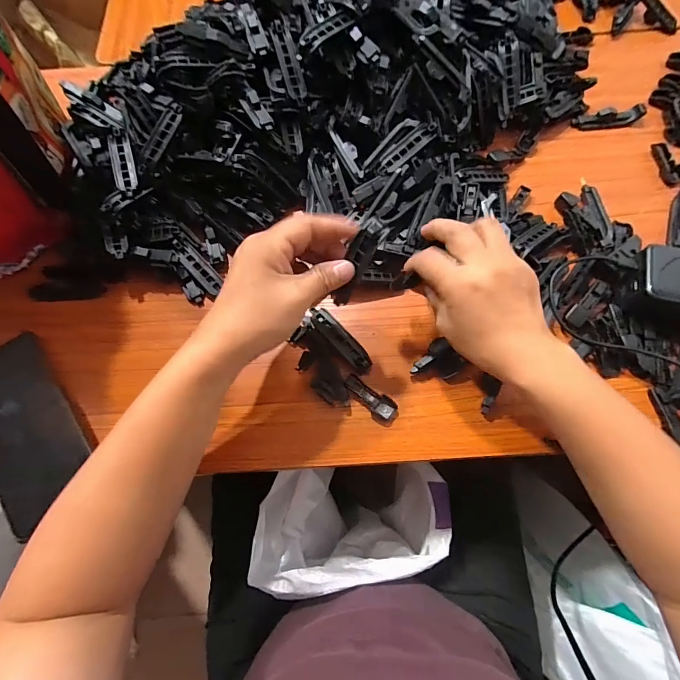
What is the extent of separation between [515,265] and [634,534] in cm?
18.9

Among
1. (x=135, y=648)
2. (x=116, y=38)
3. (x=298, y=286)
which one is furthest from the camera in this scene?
(x=135, y=648)

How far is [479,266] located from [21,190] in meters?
0.398

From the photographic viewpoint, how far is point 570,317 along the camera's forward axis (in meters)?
0.336

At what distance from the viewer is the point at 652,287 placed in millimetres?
309

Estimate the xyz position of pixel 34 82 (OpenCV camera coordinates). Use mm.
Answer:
(-291, -246, 357)

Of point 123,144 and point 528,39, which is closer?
point 123,144

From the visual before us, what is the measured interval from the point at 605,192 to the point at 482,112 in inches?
6.47

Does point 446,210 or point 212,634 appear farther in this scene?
point 212,634

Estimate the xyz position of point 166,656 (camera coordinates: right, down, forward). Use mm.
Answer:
(-374, 684, 810)

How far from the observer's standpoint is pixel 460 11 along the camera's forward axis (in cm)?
38.9

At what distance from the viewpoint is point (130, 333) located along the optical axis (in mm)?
359

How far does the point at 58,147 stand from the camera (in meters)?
0.378

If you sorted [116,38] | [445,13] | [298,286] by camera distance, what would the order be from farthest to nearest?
1. [116,38]
2. [445,13]
3. [298,286]

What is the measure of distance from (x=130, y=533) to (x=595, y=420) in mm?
299

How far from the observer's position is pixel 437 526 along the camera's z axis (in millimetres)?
419

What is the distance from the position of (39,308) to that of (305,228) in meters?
0.307

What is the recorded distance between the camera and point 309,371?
339 millimetres

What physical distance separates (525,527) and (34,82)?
2.731ft

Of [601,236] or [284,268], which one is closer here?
[284,268]

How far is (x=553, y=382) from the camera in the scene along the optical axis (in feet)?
0.812

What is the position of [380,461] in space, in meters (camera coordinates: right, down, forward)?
(0.034, 0.102, 0.313)

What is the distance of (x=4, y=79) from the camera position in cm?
30.5
